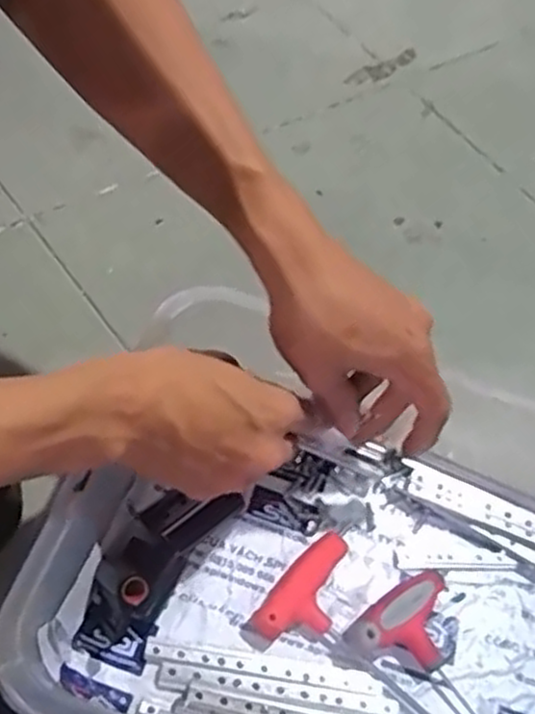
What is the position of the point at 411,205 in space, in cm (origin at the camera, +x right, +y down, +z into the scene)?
(12.4, -12.9, 67.7)

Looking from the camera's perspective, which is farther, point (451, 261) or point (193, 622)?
point (451, 261)

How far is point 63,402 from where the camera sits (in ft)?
1.070

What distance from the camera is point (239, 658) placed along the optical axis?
16.06 inches

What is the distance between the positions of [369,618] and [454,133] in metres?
0.498

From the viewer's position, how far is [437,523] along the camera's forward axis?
0.486m

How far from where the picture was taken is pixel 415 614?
427 mm

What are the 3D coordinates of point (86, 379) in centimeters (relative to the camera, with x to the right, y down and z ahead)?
(-8.1, 1.0, 33.7)

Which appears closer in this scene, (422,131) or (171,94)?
(171,94)

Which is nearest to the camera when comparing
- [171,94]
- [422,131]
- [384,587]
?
[171,94]

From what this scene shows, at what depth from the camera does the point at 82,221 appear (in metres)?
0.596

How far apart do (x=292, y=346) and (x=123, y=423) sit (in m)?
0.101

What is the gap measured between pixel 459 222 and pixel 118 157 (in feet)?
0.954

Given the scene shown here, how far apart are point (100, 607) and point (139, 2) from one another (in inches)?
12.15

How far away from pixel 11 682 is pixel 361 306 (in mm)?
245

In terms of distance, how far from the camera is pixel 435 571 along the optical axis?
460 millimetres

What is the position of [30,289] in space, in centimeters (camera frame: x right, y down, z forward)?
(-17.3, -4.9, 55.5)

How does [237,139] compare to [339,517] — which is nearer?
[237,139]

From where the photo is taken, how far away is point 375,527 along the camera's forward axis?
0.475 m

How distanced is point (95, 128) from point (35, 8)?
0.276 metres

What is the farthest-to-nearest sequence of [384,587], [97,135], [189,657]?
[97,135], [384,587], [189,657]

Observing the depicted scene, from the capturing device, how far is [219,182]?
0.375m

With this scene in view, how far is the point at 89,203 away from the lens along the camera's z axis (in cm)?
60.7
